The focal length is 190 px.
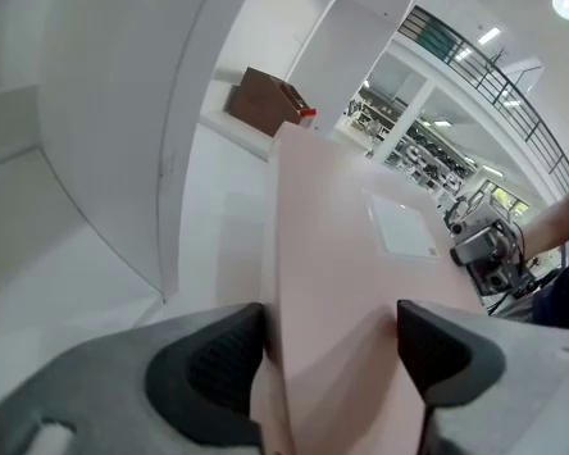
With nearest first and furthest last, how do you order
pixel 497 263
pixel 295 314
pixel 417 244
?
pixel 295 314
pixel 417 244
pixel 497 263

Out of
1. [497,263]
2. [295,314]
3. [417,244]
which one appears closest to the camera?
[295,314]

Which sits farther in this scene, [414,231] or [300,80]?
[300,80]

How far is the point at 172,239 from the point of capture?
0.321 feet

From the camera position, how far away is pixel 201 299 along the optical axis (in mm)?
145

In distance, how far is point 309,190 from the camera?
116 millimetres

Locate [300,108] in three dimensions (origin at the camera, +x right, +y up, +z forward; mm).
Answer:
(29, 302, 440)

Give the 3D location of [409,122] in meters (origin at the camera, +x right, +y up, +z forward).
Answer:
(2.394, 2.109, 2.960)

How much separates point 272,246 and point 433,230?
0.131 m

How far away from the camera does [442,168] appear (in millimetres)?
3106

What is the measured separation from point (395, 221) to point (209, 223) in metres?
0.173

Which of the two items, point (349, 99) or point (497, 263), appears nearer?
point (497, 263)

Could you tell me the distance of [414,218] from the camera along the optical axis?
5.04 inches

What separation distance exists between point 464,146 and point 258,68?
486.2 cm

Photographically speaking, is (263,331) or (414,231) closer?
(263,331)

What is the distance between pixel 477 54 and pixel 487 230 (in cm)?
518.5

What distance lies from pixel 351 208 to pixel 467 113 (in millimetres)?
4749

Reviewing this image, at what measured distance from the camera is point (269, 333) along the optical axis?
0.083 meters

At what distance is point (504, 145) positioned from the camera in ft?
6.985

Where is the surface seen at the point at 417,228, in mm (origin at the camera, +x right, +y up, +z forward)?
(99, -2, 123)

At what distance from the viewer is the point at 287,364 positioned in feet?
0.228

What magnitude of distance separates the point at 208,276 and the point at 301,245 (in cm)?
9.9

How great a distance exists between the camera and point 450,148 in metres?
2.906
